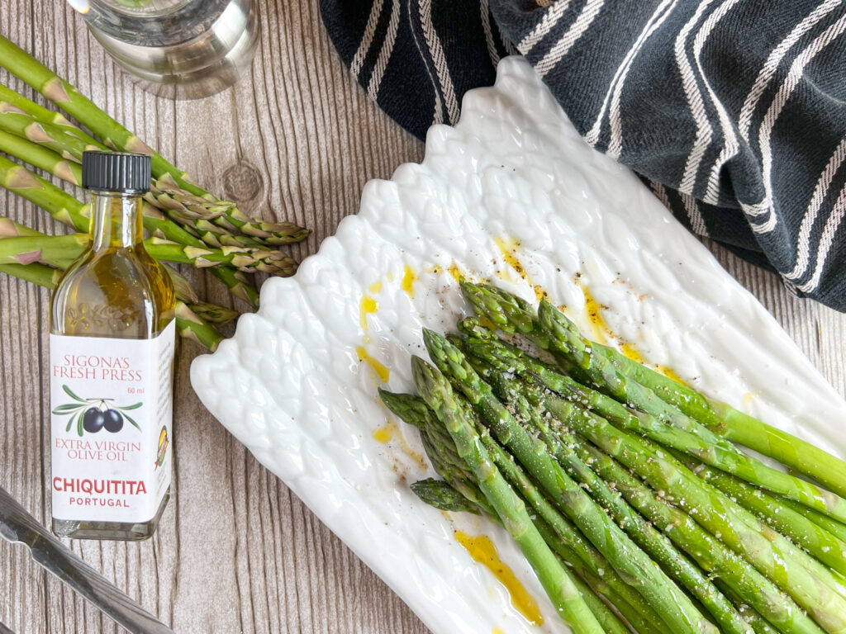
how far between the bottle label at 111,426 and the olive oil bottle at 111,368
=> Approx. 1.8 cm
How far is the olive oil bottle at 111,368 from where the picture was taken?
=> Approx. 25.4 cm
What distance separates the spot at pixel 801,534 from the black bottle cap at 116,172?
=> Approx. 24.2 cm
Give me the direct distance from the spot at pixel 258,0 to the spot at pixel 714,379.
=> Approx. 20.7 cm
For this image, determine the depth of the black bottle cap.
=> Approx. 24.7 cm
